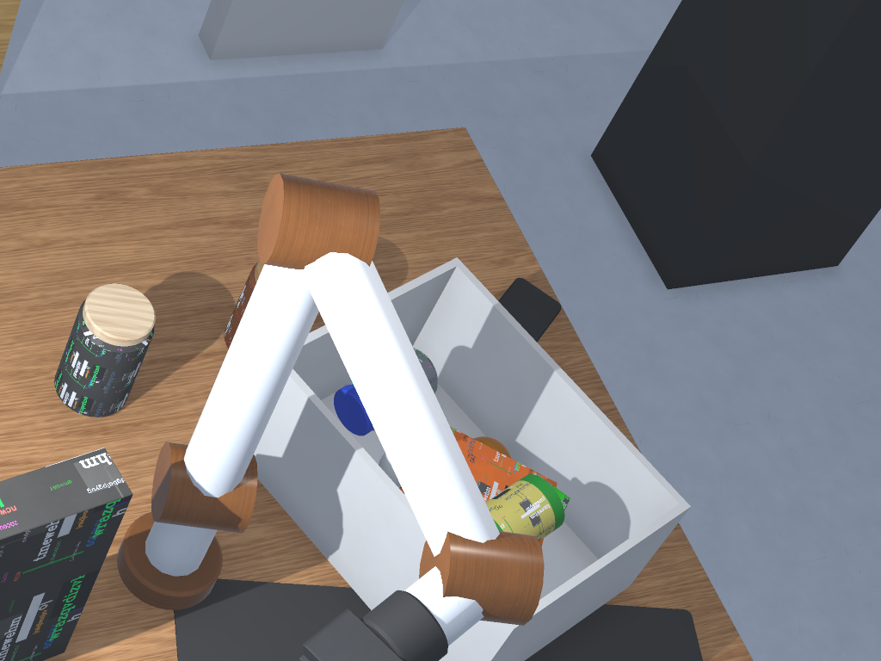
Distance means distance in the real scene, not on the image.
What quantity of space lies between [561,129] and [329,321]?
2.462 metres

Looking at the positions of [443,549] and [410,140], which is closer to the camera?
[443,549]

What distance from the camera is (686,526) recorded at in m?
3.810

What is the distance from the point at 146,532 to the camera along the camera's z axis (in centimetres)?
231.7

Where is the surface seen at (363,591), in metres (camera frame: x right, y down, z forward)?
(-0.085, 0.287, 2.396)

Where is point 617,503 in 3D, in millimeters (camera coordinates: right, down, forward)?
(203, 199, 2494)

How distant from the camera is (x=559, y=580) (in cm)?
251.3

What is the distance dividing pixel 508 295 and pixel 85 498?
89.2 cm

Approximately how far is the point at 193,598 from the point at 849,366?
2196mm

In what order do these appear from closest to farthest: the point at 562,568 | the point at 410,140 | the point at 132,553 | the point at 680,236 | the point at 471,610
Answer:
the point at 471,610 → the point at 132,553 → the point at 562,568 → the point at 410,140 → the point at 680,236

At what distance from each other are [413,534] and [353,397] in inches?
7.27

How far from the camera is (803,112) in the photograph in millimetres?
3829

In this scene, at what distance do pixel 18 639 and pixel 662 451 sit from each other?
76.38 inches

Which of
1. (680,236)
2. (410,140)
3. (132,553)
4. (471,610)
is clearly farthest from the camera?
(680,236)

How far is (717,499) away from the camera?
3.876 meters

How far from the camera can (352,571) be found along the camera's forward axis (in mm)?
2396

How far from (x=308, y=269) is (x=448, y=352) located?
2.223 feet

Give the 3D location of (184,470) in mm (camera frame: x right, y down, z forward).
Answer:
(-257, 140, 2183)

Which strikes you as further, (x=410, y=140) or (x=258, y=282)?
(x=410, y=140)

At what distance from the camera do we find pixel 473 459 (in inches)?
96.67

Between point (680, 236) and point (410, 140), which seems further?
point (680, 236)

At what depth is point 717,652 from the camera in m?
2.536

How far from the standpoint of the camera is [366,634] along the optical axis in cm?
190.9
